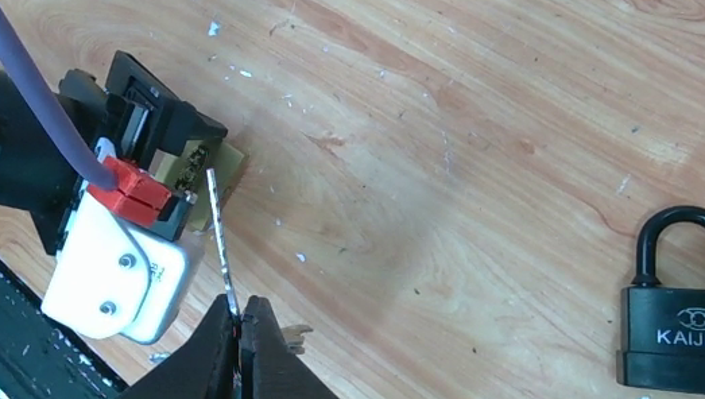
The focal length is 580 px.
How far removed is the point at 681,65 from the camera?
1.078 ft

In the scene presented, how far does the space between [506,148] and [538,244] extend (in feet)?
0.18

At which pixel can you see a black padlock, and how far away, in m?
[689, 313], 0.285 m

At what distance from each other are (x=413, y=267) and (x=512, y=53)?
0.13 metres

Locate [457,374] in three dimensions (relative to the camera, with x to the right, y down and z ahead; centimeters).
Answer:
(5.7, 9.6, 32.4)

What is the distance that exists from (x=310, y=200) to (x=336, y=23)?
0.11 m

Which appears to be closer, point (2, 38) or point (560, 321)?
point (2, 38)

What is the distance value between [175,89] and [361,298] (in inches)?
7.40

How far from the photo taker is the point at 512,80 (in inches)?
13.53

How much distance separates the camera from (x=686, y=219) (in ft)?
1.00

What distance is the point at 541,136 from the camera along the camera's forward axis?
0.34 m

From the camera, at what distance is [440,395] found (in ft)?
1.06

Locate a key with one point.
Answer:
(219,232)

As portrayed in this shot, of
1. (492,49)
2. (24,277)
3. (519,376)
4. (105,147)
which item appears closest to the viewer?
(105,147)

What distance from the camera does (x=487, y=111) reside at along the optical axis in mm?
344

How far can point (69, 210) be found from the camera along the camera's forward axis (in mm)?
239

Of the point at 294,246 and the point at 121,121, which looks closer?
the point at 121,121

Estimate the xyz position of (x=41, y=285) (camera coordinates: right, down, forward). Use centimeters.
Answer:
(-22.2, 6.1, 38.5)

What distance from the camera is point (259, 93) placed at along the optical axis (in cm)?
37.4

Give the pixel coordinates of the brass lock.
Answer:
(212, 158)
